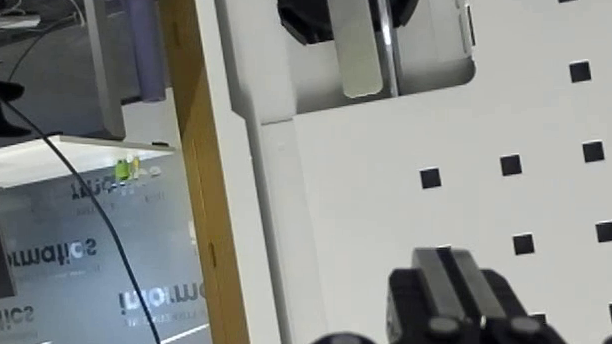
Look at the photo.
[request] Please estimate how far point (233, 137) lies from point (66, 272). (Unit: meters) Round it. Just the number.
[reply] 3.5
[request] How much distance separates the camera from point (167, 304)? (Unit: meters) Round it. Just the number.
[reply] 3.5
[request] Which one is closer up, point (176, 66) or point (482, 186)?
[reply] point (482, 186)
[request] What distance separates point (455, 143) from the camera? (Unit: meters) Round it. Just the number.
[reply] 0.3
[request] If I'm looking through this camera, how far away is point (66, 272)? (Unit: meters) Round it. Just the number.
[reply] 3.6
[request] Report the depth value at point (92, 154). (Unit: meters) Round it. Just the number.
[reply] 2.7
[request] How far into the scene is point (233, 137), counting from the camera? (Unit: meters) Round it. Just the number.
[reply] 0.4
